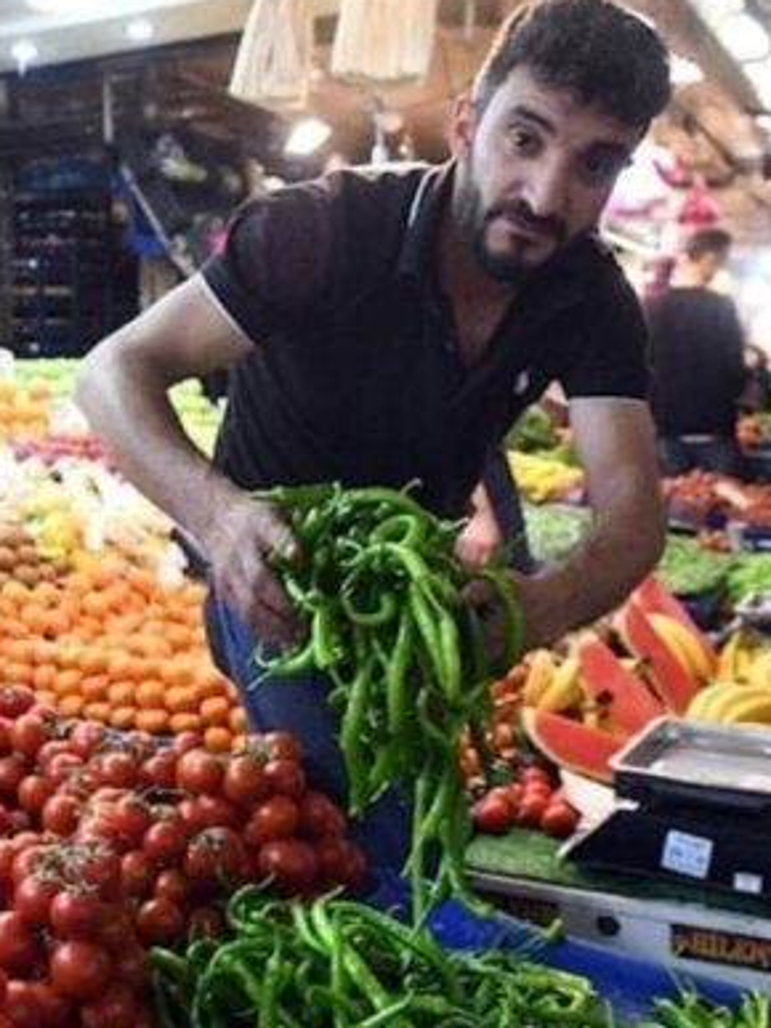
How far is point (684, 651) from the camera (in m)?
4.883
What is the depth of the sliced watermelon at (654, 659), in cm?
469.7
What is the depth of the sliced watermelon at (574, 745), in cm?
405.1
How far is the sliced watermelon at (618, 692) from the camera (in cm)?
439.8
